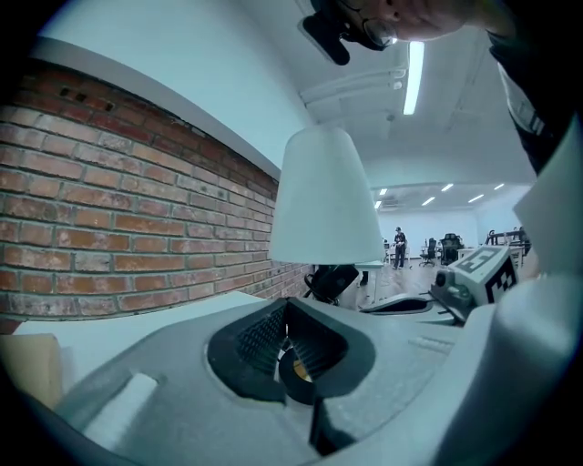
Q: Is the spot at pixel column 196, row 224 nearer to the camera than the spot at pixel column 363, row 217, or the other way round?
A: the spot at pixel column 363, row 217
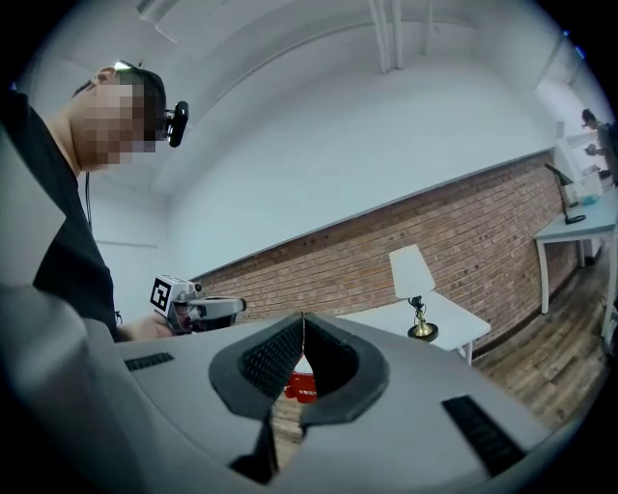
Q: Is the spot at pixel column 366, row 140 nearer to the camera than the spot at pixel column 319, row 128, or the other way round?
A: the spot at pixel column 366, row 140
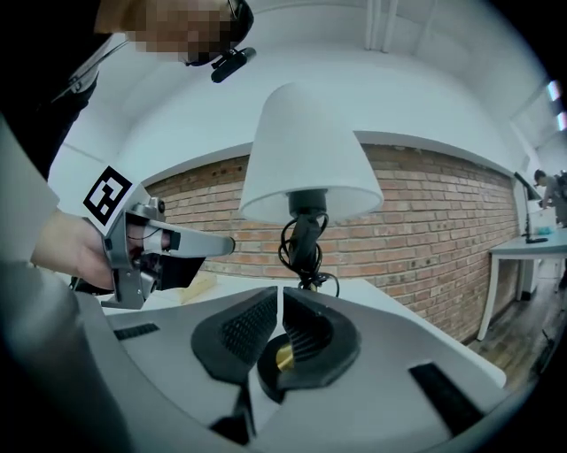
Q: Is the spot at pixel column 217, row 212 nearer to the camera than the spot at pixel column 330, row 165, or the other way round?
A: the spot at pixel column 330, row 165
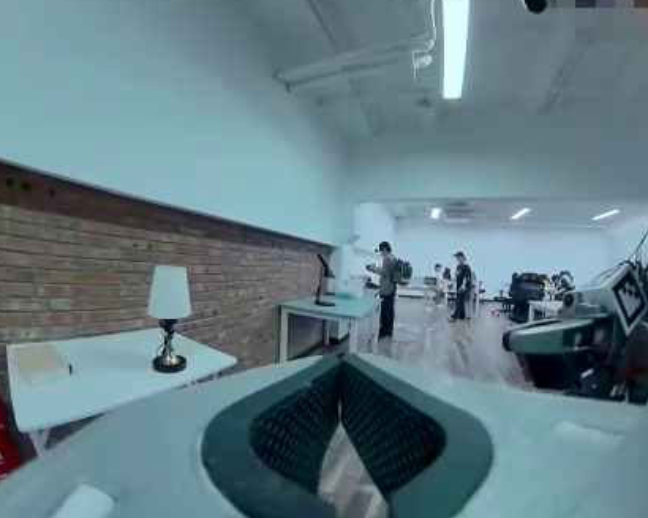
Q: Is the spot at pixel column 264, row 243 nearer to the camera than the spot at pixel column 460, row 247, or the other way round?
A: the spot at pixel column 264, row 243
